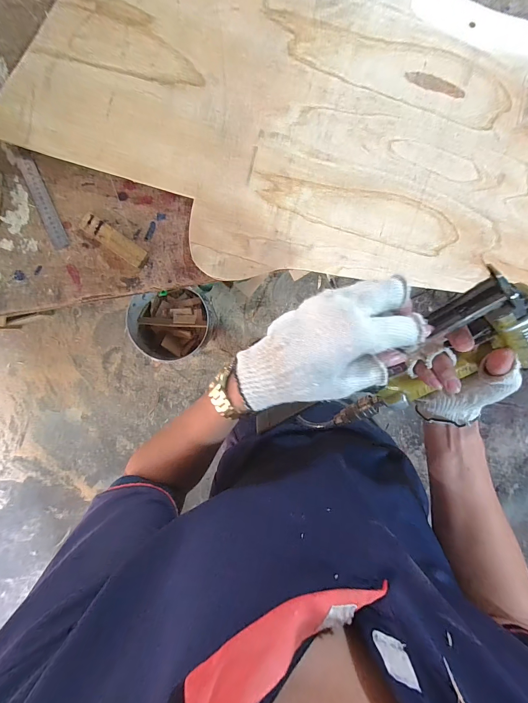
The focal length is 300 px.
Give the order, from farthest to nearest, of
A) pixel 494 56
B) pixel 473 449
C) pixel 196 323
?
1. pixel 196 323
2. pixel 494 56
3. pixel 473 449

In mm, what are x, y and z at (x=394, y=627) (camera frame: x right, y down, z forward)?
(80, 170, 184)

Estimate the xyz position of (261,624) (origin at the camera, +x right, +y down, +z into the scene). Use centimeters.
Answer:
(-0.1, 14.0, 15.3)

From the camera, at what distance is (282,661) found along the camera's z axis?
0.478 feet

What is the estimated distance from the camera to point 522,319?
0.24 metres

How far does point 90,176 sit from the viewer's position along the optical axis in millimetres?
566

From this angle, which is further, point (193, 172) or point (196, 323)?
point (196, 323)

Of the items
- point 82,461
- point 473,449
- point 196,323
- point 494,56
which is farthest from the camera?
point 82,461

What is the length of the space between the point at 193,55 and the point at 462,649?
81.2 cm

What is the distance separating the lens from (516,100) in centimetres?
56.8

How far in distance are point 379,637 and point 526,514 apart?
1783 millimetres

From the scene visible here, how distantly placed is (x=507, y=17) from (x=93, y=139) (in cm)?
79.5

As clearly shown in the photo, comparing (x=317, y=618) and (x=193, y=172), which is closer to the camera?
(x=317, y=618)

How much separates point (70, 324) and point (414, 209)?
4.280 ft

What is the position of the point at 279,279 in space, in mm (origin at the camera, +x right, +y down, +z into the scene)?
(67, -319, 1317)

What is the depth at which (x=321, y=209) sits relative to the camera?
1.888 feet

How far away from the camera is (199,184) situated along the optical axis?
55.3 cm

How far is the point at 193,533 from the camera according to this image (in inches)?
9.85

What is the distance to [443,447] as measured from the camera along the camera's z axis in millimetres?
348

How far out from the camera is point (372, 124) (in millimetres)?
559

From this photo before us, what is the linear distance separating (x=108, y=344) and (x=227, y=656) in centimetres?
132.9

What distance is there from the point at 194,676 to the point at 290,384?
169 mm

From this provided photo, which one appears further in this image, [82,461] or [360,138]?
[82,461]
